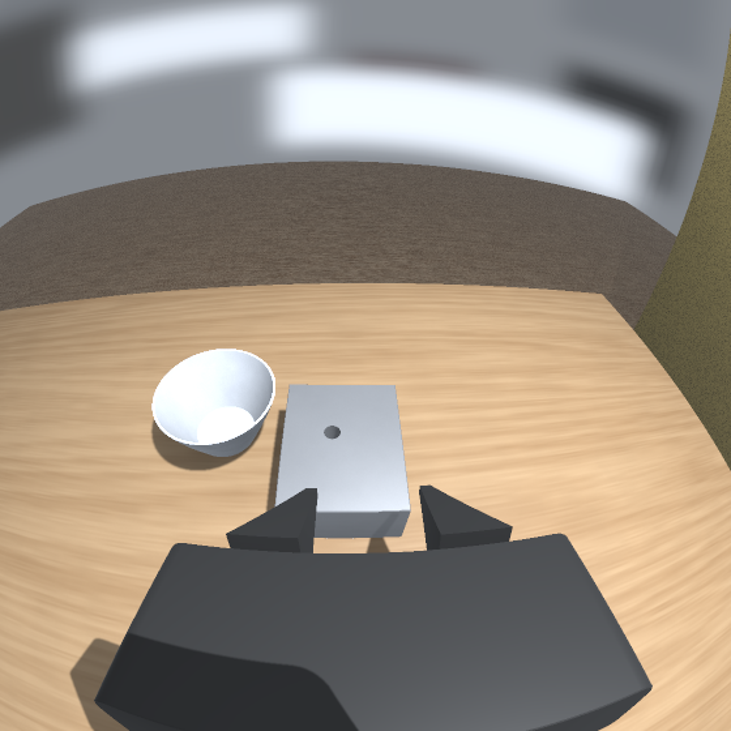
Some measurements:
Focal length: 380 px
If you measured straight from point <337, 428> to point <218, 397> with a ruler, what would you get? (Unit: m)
0.110
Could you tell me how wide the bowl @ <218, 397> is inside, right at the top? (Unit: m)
0.084
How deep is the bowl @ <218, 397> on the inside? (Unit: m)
0.042
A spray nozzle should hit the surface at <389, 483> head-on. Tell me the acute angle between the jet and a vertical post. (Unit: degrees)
0
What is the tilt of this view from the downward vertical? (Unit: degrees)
47
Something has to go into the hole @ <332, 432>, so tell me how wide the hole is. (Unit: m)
0.010
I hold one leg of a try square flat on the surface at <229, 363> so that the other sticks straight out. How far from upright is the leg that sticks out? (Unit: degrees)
67
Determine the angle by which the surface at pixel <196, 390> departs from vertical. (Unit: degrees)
26
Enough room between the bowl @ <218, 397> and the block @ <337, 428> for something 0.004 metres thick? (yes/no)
Yes
